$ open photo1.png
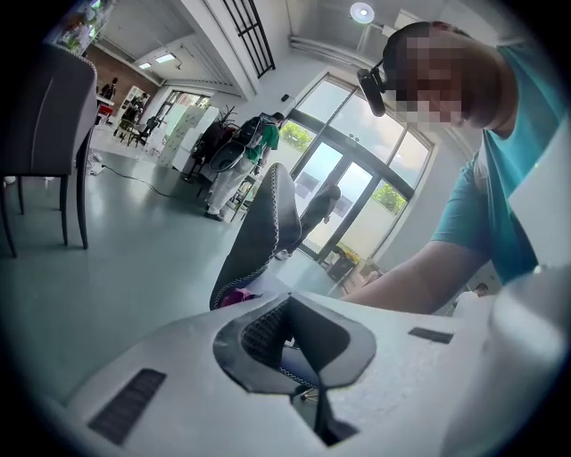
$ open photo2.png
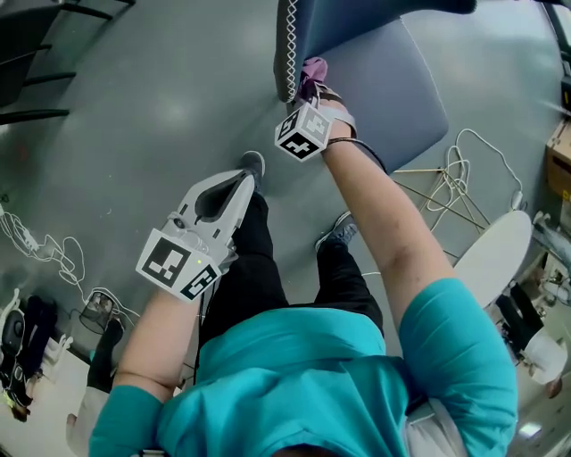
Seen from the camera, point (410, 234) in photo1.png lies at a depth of 233 centimetres.
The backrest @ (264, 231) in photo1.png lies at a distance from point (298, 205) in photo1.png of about 279 centimetres.
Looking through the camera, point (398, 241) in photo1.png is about 239 centimetres away.
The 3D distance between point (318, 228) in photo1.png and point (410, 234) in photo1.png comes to 207 centimetres.
